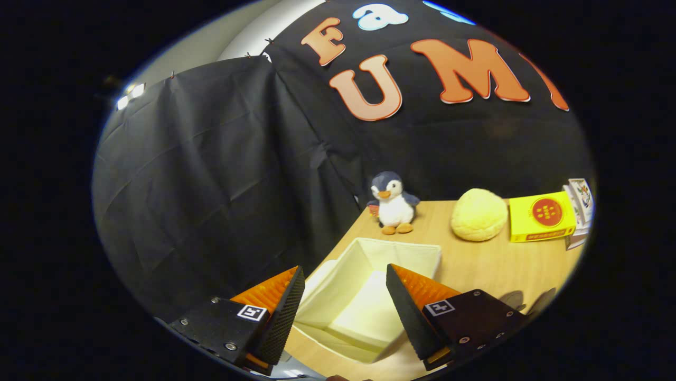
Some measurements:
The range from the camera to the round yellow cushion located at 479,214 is 34.2 cm.
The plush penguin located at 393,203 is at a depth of 54.5 cm.
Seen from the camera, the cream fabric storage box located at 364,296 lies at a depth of 36.0 cm.
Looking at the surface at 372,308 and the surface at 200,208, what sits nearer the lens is the surface at 372,308.
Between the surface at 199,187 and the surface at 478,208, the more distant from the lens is the surface at 199,187.
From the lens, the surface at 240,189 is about 70.2 cm away.
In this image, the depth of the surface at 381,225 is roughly 64.2 cm.
